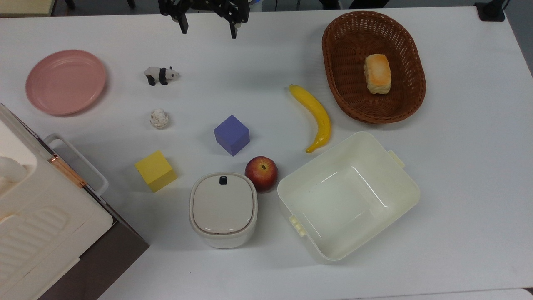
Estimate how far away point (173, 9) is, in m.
0.638
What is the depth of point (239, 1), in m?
0.591
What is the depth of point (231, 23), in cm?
63.7
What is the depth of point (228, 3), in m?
0.624
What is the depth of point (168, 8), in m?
0.631
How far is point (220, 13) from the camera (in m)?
0.613
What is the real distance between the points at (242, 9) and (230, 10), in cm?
4.1
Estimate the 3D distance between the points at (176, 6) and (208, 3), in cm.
8.2
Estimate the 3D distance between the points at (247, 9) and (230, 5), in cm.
3.0
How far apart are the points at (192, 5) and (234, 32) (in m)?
0.093
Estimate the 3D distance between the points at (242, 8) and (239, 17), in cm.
2.1
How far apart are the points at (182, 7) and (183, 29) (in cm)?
6.3
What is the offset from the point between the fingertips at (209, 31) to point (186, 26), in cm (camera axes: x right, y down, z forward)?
-4.2, -0.8, -0.1
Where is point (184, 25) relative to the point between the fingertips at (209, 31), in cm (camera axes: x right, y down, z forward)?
-4.4, -0.7, -1.3
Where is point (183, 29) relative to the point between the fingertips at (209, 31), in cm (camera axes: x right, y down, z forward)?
-4.6, 0.0, -1.0
